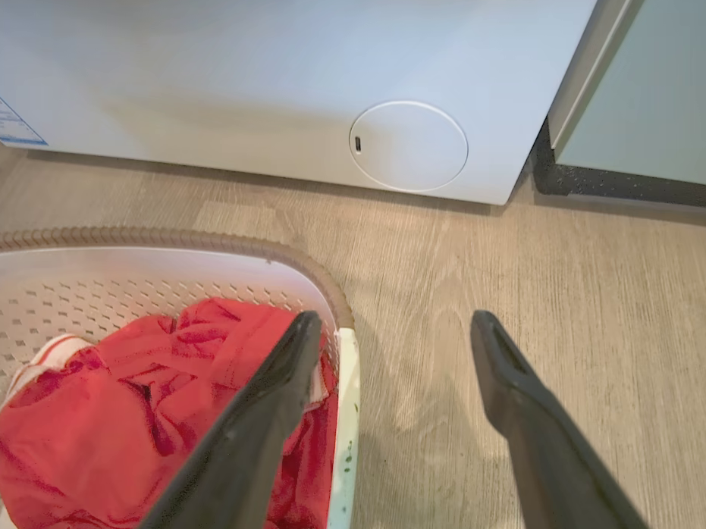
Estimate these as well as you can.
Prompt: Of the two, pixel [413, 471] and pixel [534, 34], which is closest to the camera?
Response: pixel [534, 34]

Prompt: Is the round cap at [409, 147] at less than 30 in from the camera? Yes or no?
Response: yes

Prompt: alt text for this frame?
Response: Gripper fingers beside a basket of red laundry near a white appliance.

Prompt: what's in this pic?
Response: A laundry basket holding red fabric sits on a wood-look floor in front of a white appliance, with two dark gripper fingers in the foreground.

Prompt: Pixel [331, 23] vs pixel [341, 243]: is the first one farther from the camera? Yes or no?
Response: no

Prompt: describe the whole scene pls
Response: Two dark, blurry gripper fingers reach in from the bottom of the frame over a light wood-look floor. At the left is a pale perforated basket with a tan rim, filled with red cloth and a bit of white. Behind it stands a white appliance with a round cover low on its front, next to a pale panel with a dark base at the upper right.

